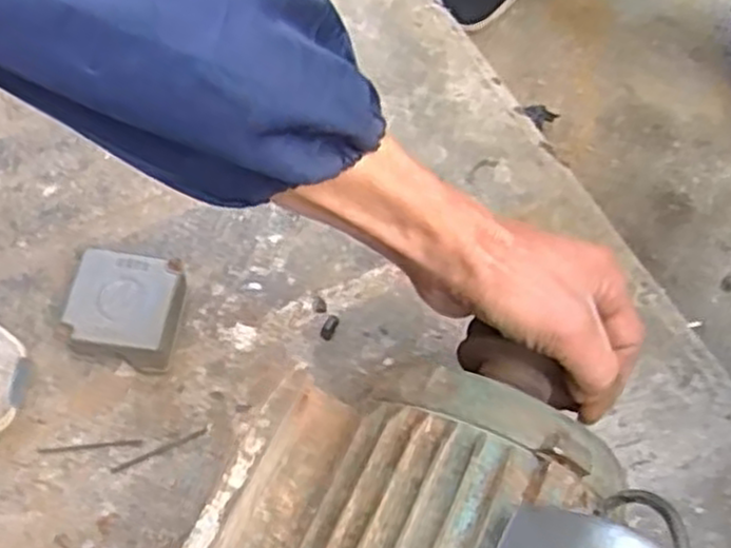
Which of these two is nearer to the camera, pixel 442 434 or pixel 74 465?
pixel 442 434

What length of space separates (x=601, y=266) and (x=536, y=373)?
0.213 feet

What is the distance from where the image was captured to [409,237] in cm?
38.0

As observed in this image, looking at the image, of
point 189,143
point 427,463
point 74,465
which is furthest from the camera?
point 74,465

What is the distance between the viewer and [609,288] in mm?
410

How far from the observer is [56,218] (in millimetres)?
597

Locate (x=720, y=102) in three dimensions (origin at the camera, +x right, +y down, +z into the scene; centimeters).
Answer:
(37.6, -18.1, 87.8)

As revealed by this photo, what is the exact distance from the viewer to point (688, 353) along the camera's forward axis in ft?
1.86

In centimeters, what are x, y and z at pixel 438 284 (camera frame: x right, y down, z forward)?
(3.6, 0.5, 40.0)

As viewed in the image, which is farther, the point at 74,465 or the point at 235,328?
the point at 235,328

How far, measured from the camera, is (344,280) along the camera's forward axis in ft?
1.89

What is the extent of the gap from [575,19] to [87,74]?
77.8 cm

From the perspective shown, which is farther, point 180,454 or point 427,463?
point 180,454

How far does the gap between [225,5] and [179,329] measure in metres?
0.31

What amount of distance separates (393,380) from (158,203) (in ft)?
0.98

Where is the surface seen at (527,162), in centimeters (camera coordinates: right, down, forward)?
(12.7, -8.7, 63.8)

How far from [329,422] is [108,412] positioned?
0.21 meters

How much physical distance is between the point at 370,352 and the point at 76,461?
211 mm

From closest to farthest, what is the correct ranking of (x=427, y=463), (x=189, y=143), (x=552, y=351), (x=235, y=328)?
(x=189, y=143)
(x=427, y=463)
(x=552, y=351)
(x=235, y=328)

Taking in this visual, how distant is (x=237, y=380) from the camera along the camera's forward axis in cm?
53.9

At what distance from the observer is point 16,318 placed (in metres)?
0.55

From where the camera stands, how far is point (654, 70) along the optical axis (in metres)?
0.90

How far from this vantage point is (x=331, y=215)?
0.37 m
